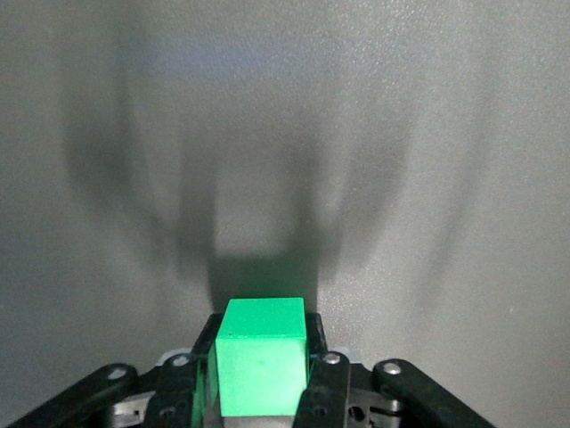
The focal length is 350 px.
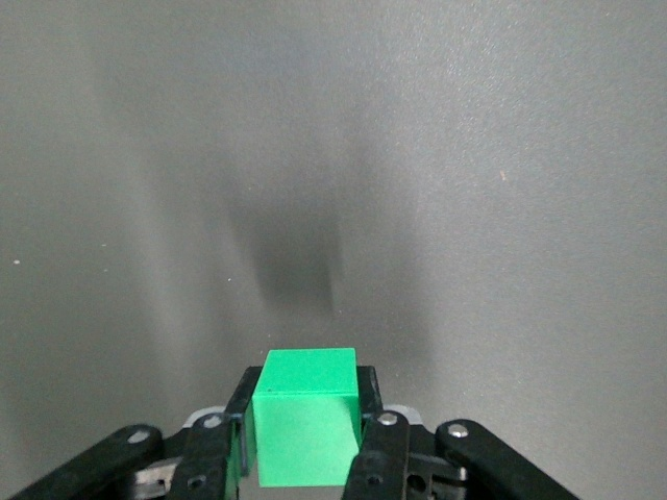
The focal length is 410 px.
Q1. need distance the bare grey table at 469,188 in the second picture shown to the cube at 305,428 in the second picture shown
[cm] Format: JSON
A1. {"value_cm": 12.8}

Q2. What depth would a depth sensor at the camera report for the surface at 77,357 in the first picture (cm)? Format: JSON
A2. {"value_cm": 17.7}

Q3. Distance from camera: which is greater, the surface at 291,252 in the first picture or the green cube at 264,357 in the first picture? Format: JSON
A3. {"value": "surface at 291,252 in the first picture"}

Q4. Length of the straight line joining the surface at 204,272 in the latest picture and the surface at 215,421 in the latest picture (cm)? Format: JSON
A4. {"value_cm": 10.8}

